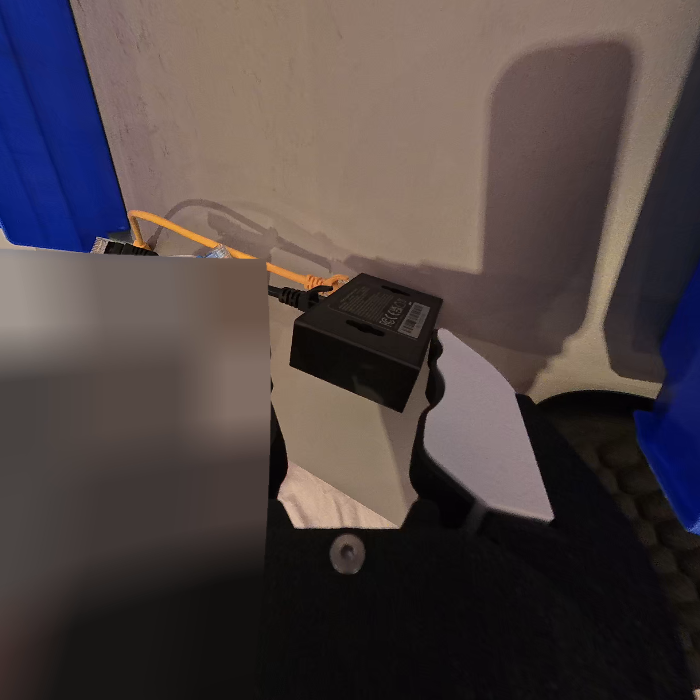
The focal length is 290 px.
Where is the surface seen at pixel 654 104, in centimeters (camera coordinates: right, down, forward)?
(11.1, -9.0, 10.7)

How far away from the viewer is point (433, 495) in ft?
0.232

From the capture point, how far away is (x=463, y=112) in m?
0.137

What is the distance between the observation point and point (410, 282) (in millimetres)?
181

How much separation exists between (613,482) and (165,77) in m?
0.392

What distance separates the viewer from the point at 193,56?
204 millimetres

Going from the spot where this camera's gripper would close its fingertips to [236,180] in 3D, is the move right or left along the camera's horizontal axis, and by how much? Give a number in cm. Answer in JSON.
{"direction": "left", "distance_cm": 8.6}

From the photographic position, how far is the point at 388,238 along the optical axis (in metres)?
0.179

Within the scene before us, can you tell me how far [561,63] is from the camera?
116mm

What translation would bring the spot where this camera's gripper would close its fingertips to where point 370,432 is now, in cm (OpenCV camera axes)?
(1.8, 8.1, 10.6)

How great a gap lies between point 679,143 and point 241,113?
9.14 inches

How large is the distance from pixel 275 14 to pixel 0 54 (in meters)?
0.233

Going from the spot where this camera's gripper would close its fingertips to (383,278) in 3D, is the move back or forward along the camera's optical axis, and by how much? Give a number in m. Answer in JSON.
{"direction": "forward", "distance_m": 0.047}

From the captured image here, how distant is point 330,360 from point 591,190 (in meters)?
0.131

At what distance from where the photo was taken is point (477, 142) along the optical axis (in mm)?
139

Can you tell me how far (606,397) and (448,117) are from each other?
0.157 m

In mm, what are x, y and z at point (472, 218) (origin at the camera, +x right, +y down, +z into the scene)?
(63, -68, 151)

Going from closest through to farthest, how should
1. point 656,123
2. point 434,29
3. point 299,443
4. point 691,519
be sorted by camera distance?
point 691,519 → point 656,123 → point 434,29 → point 299,443

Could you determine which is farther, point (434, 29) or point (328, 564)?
point (434, 29)

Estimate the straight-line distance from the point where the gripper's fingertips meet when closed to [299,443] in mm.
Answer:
208

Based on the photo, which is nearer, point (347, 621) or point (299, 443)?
point (347, 621)

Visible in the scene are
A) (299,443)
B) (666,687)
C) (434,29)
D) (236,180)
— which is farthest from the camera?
(299,443)

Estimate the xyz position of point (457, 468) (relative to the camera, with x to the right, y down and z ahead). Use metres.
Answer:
(0.025, 0.027, 0.067)

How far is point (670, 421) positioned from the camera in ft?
0.313

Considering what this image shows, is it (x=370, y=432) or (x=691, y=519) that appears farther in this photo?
(x=370, y=432)

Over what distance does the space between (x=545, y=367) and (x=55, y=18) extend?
1.508 ft

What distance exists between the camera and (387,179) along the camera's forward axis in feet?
0.546
